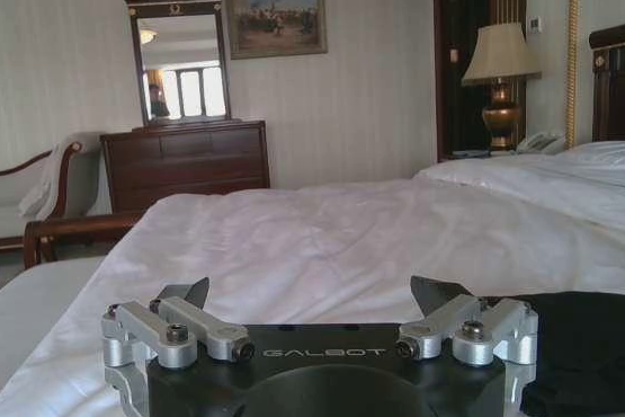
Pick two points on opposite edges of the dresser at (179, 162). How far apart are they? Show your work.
True size ≈ 113.8 cm
Edges: (108, 174), (265, 149)
Size in pixels = √((265 − 108)² + (174 − 149)²) = 159 px
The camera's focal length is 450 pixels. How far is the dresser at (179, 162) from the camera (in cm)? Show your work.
Distance from the camera = focal length × true size / size in pixels = 450 × 113.8 / 159 = 322.1 cm
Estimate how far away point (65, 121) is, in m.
3.494
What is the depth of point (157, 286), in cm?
82.0
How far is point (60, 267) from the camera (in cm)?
157.8
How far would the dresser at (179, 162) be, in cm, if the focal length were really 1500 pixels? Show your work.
Distance from the camera = focal length × true size / size in pixels = 1500 × 113.8 / 159 = 1073.6 cm
